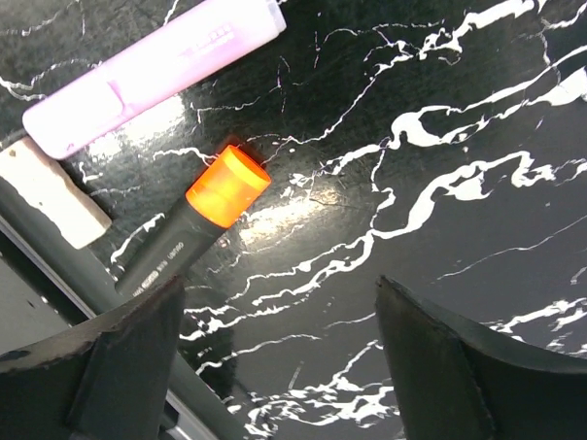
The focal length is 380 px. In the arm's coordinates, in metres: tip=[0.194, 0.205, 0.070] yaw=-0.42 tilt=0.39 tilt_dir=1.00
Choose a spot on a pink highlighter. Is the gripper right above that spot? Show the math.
Pink highlighter: pixel (218, 31)
Where the gripper would land: (271, 219)
Offset right in the image ≈ -0.019 m
Offset up in the image ≈ 0.089 m
Image right, in the arm's axes = (cos(yaw), sin(yaw)) = (cos(-0.42), sin(-0.42)) = (0.913, -0.408)
Image up, in the arm's axes = (-sin(yaw), cos(yaw)) = (0.408, 0.913)
Move = offset right * image right + offset up * image up = -0.019 * (0.913, -0.408) + 0.089 * (0.408, 0.913) = (0.019, 0.089) m
Goal = tip + move = (0.194, 0.205) + (0.019, 0.089) = (0.213, 0.294) m
Length of the move = sqrt(0.019^2 + 0.089^2) = 0.091 m
Lined up (within 0.02 m)? 0.091 >= 0.02, so no
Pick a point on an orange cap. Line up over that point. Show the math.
Orange cap: pixel (233, 180)
Where the gripper would land: (271, 219)
Offset right in the image ≈ -0.017 m
Offset up in the image ≈ 0.029 m
Image right, in the arm's axes = (cos(yaw), sin(yaw)) = (cos(-0.42), sin(-0.42)) = (0.913, -0.408)
Image up, in the arm's axes = (-sin(yaw), cos(yaw)) = (0.408, 0.913)
Move = offset right * image right + offset up * image up = -0.017 * (0.913, -0.408) + 0.029 * (0.408, 0.913) = (-0.004, 0.033) m
Goal = tip + move = (0.194, 0.205) + (-0.004, 0.033) = (0.190, 0.238) m
Length of the move = sqrt((-0.004)^2 + 0.033^2) = 0.033 m
Lined up before moving (within 0.02 m)? 0.033 >= 0.02, so no
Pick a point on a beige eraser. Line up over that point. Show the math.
Beige eraser: pixel (39, 179)
Where the gripper would land: (271, 219)
Offset right in the image ≈ -0.107 m
Offset up in the image ≈ 0.031 m
Image right, in the arm's axes = (cos(yaw), sin(yaw)) = (cos(-0.42), sin(-0.42)) = (0.913, -0.408)
Image up, in the arm's axes = (-sin(yaw), cos(yaw)) = (0.408, 0.913)
Move = offset right * image right + offset up * image up = -0.107 * (0.913, -0.408) + 0.031 * (0.408, 0.913) = (-0.085, 0.072) m
Goal = tip + move = (0.194, 0.205) + (-0.085, 0.072) = (0.109, 0.277) m
Length of the move = sqrt((-0.085)^2 + 0.072^2) = 0.111 m
Lined up before moving (within 0.02 m)? 0.111 >= 0.02, so no
